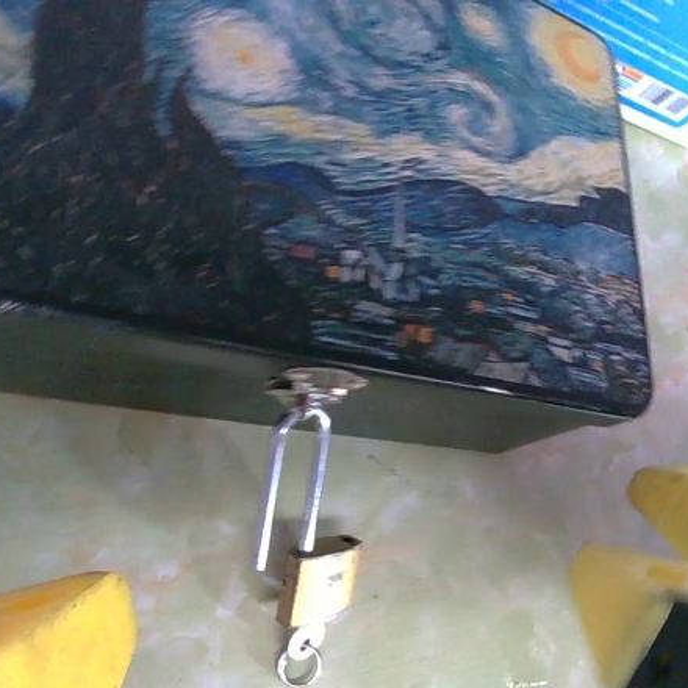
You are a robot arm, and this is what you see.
Q1. Alignment to the padlock @ (319, 577), two components please: lateral and vertical. Measure in cm. Roughly is fine.
A1. Left: 4 cm and down: 9 cm

Q2. Estimate the sideways and vertical offset of the key @ (302, 659) from the gripper's line of sight. Measure in cm. Roughly is fine.
A2. Left: 5 cm and down: 12 cm

